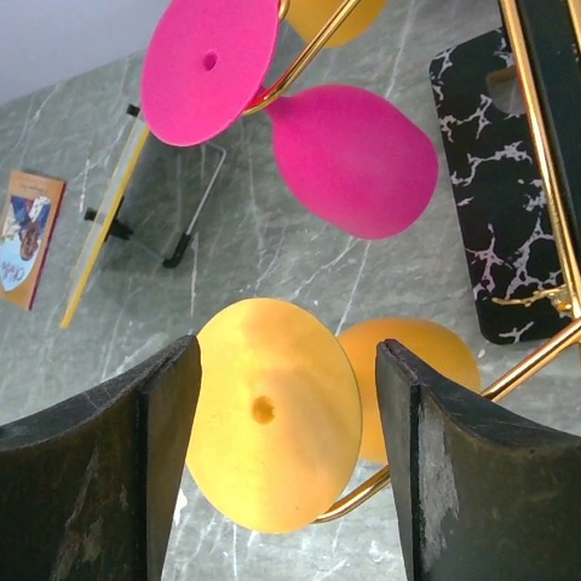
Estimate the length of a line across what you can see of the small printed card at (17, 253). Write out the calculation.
Physical size ≈ 19.8 cm
Opposite edges: (5, 299), (39, 175)
Size in the image = √((39 − 5)² + (299 − 175)²) = 129 px
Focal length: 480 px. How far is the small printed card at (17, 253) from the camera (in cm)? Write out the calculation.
Distance = focal length × physical size ÷ size in the image = 480 × 19.8 ÷ 129 = 73.7 cm
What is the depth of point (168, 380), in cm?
11.3
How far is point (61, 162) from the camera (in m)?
0.71
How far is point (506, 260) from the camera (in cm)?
37.1
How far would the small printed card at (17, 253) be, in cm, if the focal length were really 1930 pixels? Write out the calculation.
Distance = focal length × physical size ÷ size in the image = 1930 × 19.8 ÷ 129 = 296.2 cm
